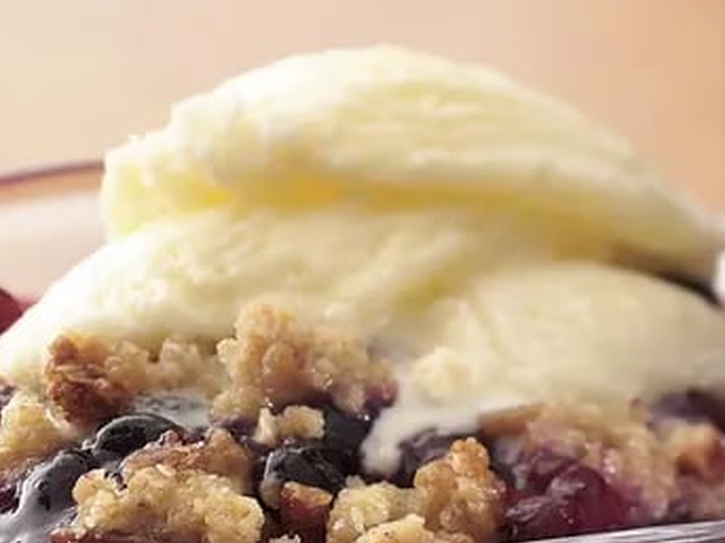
pixel 506,212 depth from viewpoint ... 27.2 cm
the vanilla ice cream scoop depth from viewpoint ... 26.6 cm
pixel 381,535 depth value ... 23.4 cm
camera range to pixel 252,144 ... 26.2 cm
sensor-to-pixel 138,178 distance ... 27.1 cm
range the vanilla ice cream scoop at 402,237 to pixel 506,212 ... 1.2 cm
